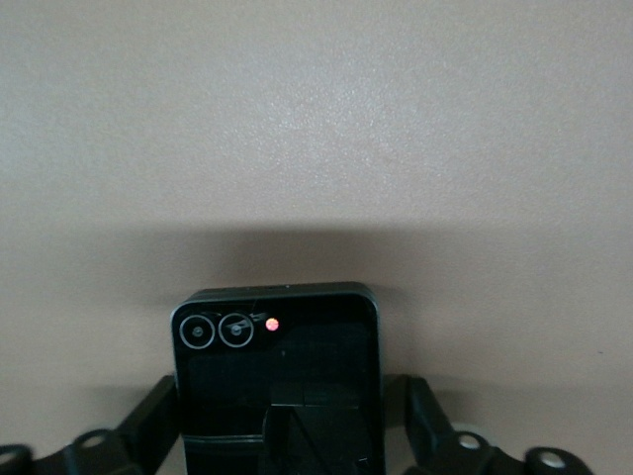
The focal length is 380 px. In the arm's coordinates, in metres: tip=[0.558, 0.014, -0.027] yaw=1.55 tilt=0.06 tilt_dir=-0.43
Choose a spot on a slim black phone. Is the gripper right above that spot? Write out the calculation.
Slim black phone: at (280, 385)
Spot straight below the gripper: (295, 386)
Error right in the picture ≈ -0.001 m
Error up in the picture ≈ 0.021 m
Picture right, in the arm's axes = (cos(yaw), sin(yaw)) = (cos(1.55), sin(1.55)) = (0.021, 1.000)
Picture up, in the arm's axes = (-sin(yaw), cos(yaw)) = (-1.000, 0.021)
Move = error right × picture right + error up × picture up = -0.001 × (0.021, 1.000) + 0.021 × (-1.000, 0.021) = (-0.021, -0.001) m
Goal = tip + move = (0.558, 0.014) + (-0.021, -0.001) = (0.537, 0.013) m
Distance to move = √((-0.021)² + (-0.001)²) = 0.021 m
Lined up (within 0.02 m)? 0.021 ≥ 0.02, so no
